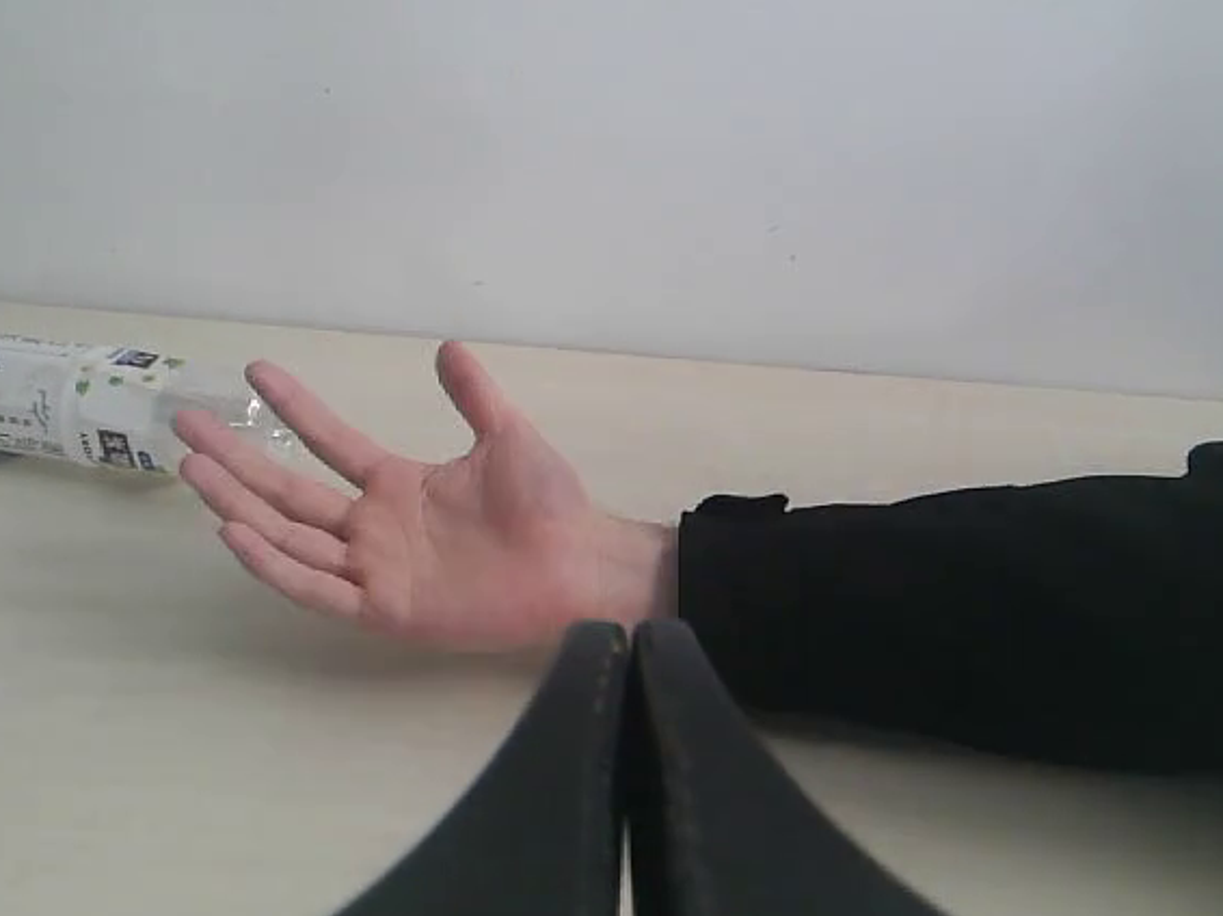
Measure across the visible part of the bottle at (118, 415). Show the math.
Physical size ≈ 6.5 cm
Opposite edges: (113, 470), (125, 347)
Apparent size = √((125 - 113)² + (470 - 347)²) = 124 px
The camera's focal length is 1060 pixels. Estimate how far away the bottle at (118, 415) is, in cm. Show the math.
Depth = focal length · physical size / apparent size = 1060 · 6.5 / 124 = 55.6 cm
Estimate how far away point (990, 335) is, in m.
0.708
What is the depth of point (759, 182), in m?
0.660
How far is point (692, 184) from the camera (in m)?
0.664
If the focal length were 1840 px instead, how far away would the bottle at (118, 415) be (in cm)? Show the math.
Depth = focal length · physical size / apparent size = 1840 · 6.5 / 124 = 96.5 cm
